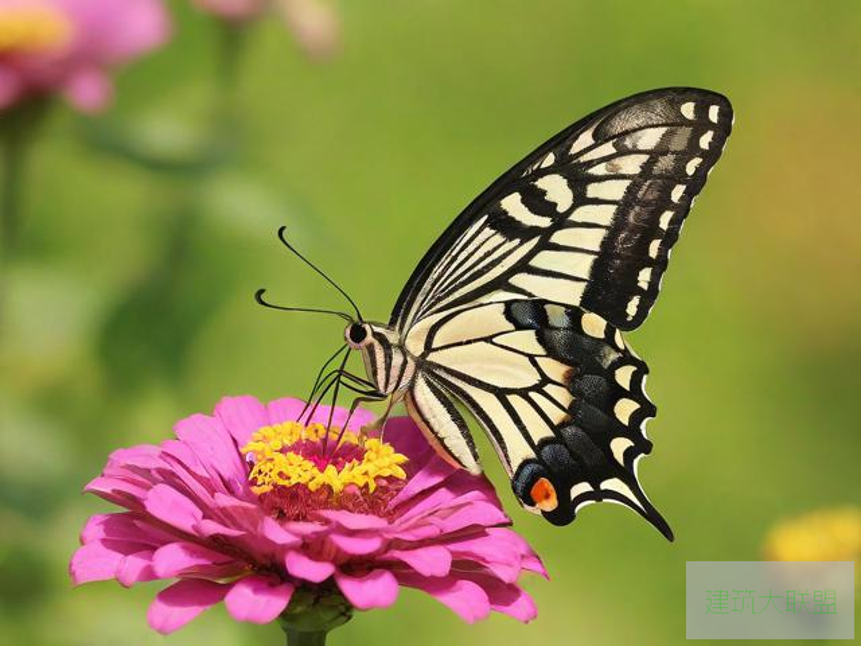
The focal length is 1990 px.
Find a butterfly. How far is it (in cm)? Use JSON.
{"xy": [548, 306], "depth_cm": 24.5}
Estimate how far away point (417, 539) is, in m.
0.203
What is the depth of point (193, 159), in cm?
30.1
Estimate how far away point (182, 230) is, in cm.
30.6
